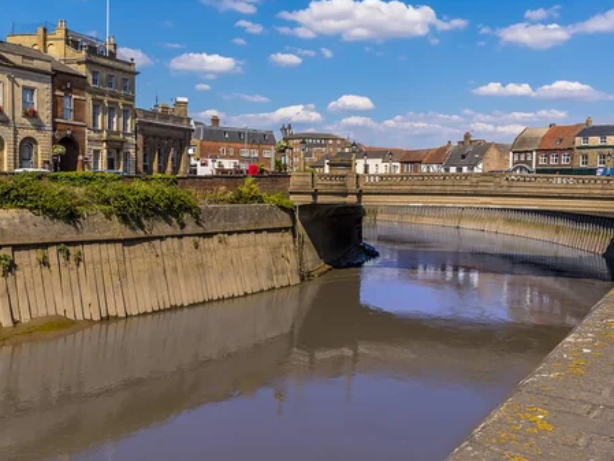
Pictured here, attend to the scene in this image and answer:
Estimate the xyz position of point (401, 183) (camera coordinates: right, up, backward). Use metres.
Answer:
(5.46, 2.68, -37.46)

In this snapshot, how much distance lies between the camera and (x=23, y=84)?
1691 inches

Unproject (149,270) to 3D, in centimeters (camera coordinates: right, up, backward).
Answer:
(-708, -179, -2930)

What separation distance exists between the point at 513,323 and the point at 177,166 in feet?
148

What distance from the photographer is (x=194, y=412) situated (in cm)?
1782

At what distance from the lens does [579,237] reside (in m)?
54.7

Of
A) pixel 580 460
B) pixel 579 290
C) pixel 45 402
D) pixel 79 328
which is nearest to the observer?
pixel 580 460

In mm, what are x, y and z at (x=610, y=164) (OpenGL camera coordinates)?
(35243, 7613, -74919)

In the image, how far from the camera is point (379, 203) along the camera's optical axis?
37.8 metres

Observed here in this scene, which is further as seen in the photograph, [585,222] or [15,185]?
[585,222]

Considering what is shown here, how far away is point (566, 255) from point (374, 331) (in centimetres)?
2972

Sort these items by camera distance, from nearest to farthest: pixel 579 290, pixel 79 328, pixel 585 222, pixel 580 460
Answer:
pixel 580 460 < pixel 79 328 < pixel 579 290 < pixel 585 222

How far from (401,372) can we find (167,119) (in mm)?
47909

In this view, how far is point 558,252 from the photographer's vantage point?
53.0m

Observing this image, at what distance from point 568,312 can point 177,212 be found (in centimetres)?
1907

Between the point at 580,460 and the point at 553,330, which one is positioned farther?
the point at 553,330

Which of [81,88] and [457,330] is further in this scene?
[81,88]

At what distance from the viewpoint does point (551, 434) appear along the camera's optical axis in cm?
343

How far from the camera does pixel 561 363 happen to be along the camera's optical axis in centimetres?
470

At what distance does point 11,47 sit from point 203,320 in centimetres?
2789

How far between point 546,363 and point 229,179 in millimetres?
34395

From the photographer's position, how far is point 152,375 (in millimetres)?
20803

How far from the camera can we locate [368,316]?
29.4m
